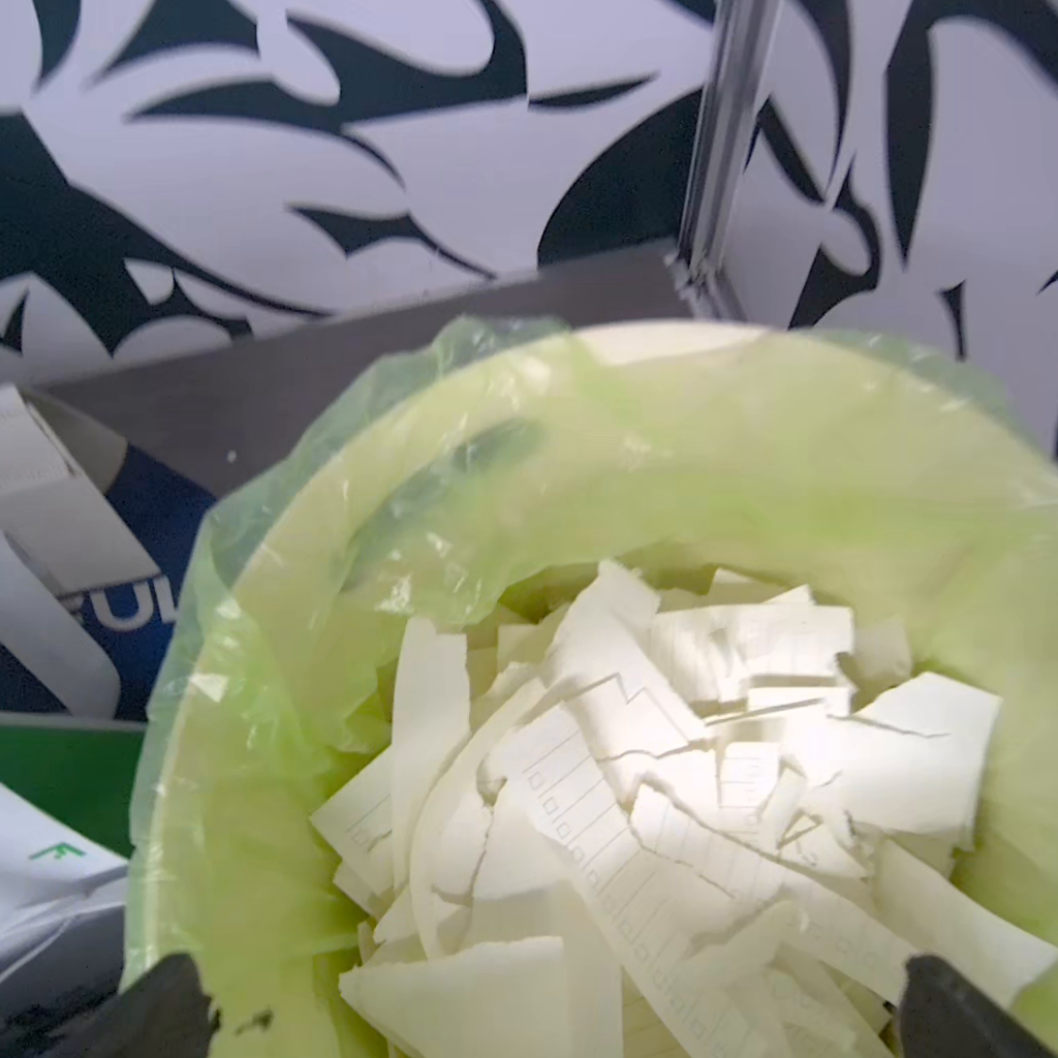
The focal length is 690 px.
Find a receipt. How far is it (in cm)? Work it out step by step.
Location: (543, 756)
Opposite edges: (602, 930), (671, 885)
Size in the image = sqrt((671 - 602)**2 + (930 - 885)**2) = 82 px
Physical size ~ 2.9 cm
Depth = focal length * physical size / size in the image = 690 * 2.9 / 82 = 24.4 cm
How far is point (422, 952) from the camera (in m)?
0.227
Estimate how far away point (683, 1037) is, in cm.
22.5
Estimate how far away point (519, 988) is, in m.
0.216
